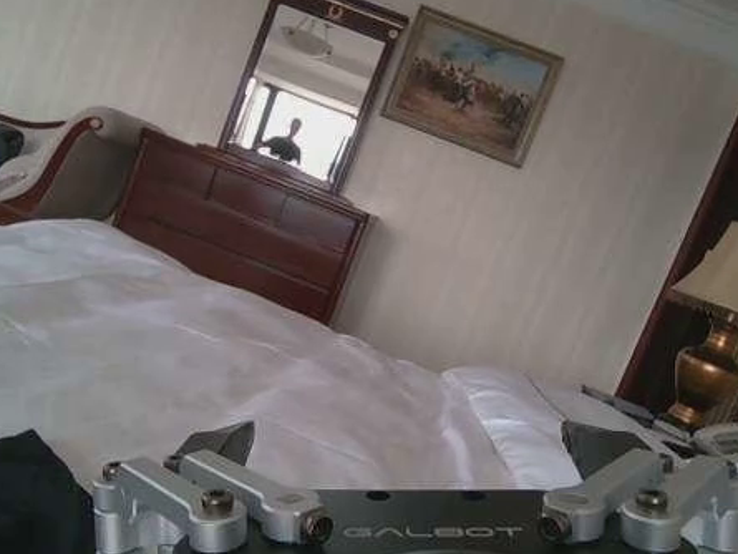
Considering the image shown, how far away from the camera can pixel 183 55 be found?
3.514 meters

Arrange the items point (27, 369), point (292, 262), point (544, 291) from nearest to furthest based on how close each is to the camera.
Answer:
point (27, 369), point (292, 262), point (544, 291)

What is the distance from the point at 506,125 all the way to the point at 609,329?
3.993ft

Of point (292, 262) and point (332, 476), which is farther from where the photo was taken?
point (292, 262)

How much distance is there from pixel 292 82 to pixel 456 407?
2.576 meters

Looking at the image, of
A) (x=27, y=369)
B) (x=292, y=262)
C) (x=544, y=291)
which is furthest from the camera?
(x=544, y=291)

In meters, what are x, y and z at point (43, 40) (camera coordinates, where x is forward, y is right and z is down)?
(3.565, -1.771, -1.290)

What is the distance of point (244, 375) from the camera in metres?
0.963

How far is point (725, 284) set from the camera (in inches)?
81.62

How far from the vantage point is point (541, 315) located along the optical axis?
347.9 cm

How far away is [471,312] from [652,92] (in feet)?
4.858

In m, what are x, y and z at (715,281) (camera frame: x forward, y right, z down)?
(2.100, 1.136, 0.014)

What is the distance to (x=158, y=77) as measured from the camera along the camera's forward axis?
3.534 metres

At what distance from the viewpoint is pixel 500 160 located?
3.427 metres

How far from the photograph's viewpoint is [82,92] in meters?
3.573

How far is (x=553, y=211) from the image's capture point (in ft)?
11.258

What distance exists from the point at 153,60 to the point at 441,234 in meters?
1.819

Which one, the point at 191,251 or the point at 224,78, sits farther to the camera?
the point at 224,78

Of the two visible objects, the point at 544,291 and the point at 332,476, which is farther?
the point at 544,291

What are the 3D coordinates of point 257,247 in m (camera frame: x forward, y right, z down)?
(3.085, -0.522, -0.136)

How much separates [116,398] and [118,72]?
10.730ft

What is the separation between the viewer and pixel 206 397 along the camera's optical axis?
82.5cm

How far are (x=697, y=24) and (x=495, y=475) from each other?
3213mm
